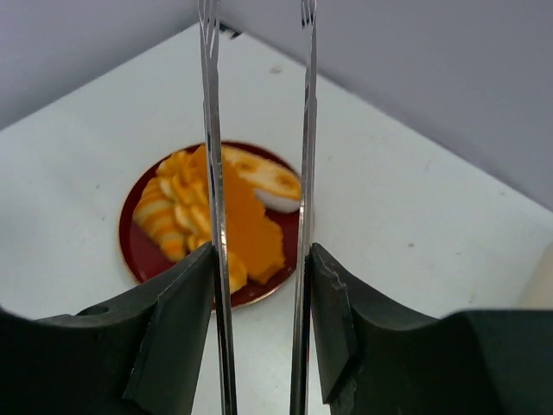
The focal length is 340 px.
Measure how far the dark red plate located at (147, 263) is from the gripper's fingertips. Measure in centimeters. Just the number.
40.6
